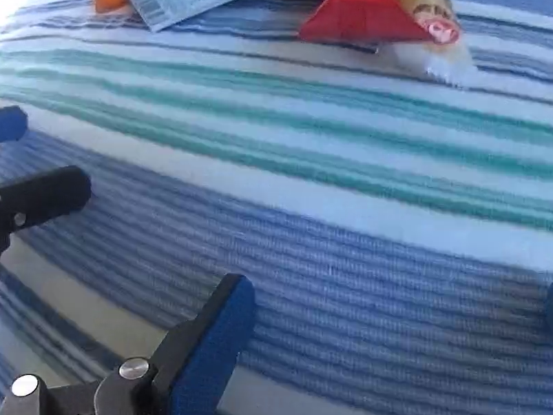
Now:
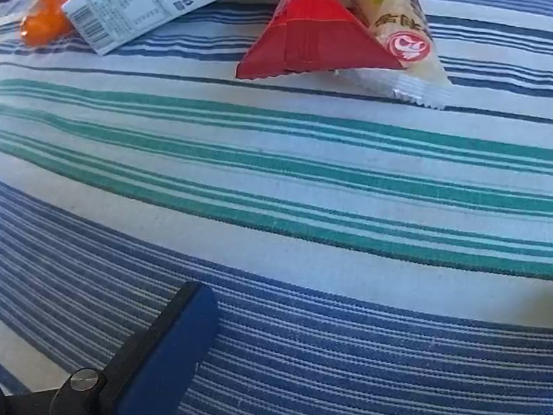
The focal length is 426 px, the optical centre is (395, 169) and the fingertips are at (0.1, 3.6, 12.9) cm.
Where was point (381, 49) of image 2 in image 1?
[420, 28]
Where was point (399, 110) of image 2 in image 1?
[429, 88]
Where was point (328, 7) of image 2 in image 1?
out of view
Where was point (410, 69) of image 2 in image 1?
[442, 51]
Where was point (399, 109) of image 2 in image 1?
[430, 88]
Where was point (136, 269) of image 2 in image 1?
[185, 208]
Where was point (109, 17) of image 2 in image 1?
out of view
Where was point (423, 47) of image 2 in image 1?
[453, 33]
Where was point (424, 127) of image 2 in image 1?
[451, 103]
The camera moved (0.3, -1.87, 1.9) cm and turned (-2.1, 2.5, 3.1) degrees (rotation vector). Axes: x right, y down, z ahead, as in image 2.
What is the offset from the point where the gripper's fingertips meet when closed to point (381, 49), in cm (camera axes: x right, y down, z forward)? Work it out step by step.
Match in image 1: (420, 28)
Lens distortion: small
Without the rotation = (420, 28) rotated by (2.1, -2.5, -3.1) degrees = (393, 10)
Disparity in y = 10 - 49 = -39 px
Pixels from centre = 10 - 169 = -159 px
Depth = (focal length * move down - pixels from centre * move ahead) / disparity = (426 * (-1.87) - (-159) * 1.9) / (-39) = (-796.62 - (-302.1)) / (-39) = -494.52 / (-39) = 12.7 cm
Right of the camera = (x - centre x) * depth / focal length = (381 - 395) * 12.7 / 426 = -0.4 cm
Down from the camera = (y - centre y) * depth / focal length = (49 - 169) * 12.7 / 426 = -3.6 cm
Offset = (right, down, depth) - fingertips = (-0.4, -3.6, 12.7) - (0.1, 3.6, 12.9) = (-0.5, -7.2, -0.2) cm
Between the fingers? no
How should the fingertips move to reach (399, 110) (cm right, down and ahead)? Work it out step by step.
Match in image 1: (429, 88)
Lens distortion: small
Without the rotation = (429, 88) rotated by (2.1, -2.5, -3.1) degrees = (406, 71)
Disparity in y = 71 - 110 = -39 px
Pixels from centre = 71 - 169 = -98 px
Depth = (focal length * move down - pixels from centre * move ahead) / disparity = (426 * (-1.87) - (-98) * 1.9) / (-39) = (-796.62 - (-186.2)) / (-39) = -610.42 / (-39) = 15.7 cm
Right of the camera = (x - centre x) * depth / focal length = (399 - 395) * 15.7 / 426 = 0.1 cm
Down from the camera = (y - centre y) * depth / focal length = (110 - 169) * 15.7 / 426 = -2.2 cm
Offset = (right, down, depth) - fingertips = (0.1, -2.2, 15.7) - (0.1, 3.6, 12.9) = (0.0, -5.8, 2.8) cm
Between the fingers? no
